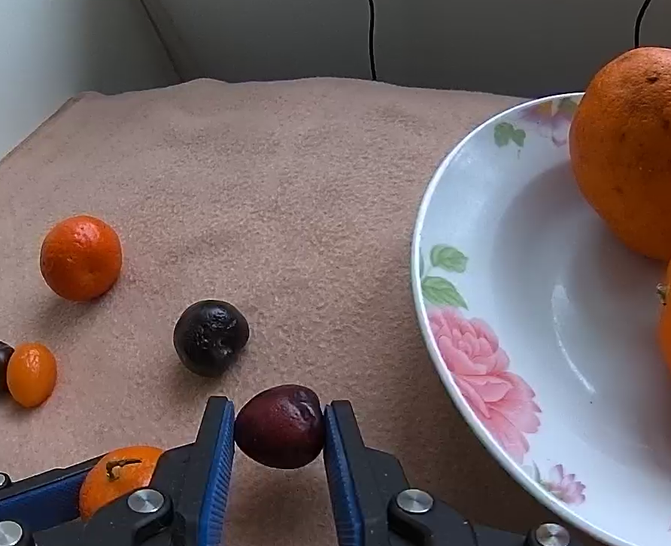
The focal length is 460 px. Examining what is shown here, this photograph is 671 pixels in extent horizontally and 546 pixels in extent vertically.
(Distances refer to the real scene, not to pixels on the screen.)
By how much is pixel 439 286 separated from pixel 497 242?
3.6 centimetres

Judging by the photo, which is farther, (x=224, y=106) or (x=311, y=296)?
(x=224, y=106)

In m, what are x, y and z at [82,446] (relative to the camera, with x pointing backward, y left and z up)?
(-0.150, 0.096, -0.067)

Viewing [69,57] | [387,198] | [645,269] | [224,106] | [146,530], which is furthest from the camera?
[69,57]

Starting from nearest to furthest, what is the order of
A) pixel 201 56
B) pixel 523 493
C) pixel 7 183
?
pixel 523 493
pixel 7 183
pixel 201 56

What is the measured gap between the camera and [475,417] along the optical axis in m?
0.10

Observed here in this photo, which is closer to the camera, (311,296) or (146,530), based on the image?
(146,530)

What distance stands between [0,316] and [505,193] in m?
0.26

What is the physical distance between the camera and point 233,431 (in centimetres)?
11.4

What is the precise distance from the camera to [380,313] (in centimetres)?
16.2

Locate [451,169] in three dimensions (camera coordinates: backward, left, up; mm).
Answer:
(-156, -41, 36)

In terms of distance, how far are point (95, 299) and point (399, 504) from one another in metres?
0.18

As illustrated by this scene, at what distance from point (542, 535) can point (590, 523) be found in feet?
0.07

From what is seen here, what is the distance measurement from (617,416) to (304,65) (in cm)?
41.3

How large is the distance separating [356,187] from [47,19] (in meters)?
0.37

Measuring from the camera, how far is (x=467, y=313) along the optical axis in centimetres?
12.8

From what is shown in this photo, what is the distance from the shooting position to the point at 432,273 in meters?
0.13

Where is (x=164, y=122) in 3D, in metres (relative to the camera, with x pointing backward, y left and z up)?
(-0.287, 0.113, 0.104)

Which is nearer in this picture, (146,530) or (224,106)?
(146,530)

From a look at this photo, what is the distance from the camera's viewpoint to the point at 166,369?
0.17m

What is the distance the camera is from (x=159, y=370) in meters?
0.17

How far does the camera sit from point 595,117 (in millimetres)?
129

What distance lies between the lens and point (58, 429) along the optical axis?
15.7 cm
